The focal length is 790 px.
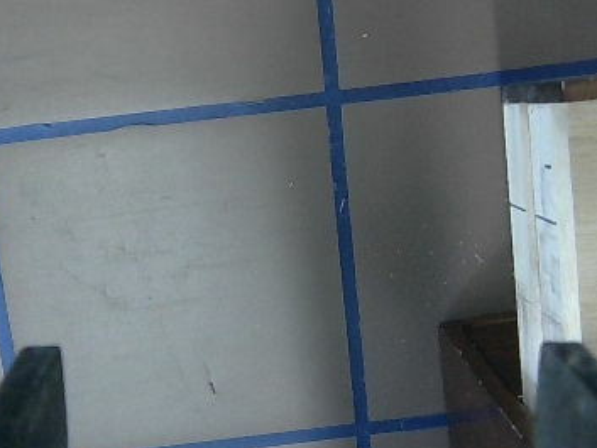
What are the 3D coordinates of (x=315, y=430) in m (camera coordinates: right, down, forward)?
(0.011, 0.144, 0.571)

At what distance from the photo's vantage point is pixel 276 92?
0.513m

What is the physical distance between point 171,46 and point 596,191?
26.7 cm

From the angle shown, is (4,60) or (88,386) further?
(88,386)

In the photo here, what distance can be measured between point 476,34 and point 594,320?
0.196 metres

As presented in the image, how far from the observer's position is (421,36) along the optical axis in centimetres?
51.4

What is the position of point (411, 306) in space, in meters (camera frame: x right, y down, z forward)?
(0.077, 0.056, 0.556)

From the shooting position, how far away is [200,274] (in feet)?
1.763

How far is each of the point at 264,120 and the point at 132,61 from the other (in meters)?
0.094

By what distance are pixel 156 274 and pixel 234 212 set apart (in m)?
0.068

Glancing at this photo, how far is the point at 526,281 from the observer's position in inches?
16.54

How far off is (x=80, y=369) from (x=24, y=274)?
7.6 cm

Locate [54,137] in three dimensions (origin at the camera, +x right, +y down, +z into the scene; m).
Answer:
(-0.160, -0.056, 0.507)

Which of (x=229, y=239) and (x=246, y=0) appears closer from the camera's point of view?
(x=246, y=0)

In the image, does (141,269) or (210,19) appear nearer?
(210,19)

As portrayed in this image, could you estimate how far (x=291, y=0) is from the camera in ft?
1.642

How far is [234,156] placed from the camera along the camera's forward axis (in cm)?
52.1

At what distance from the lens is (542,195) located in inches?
15.20

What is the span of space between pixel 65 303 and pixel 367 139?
9.14 inches

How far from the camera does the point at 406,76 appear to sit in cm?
51.9

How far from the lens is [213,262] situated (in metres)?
0.536
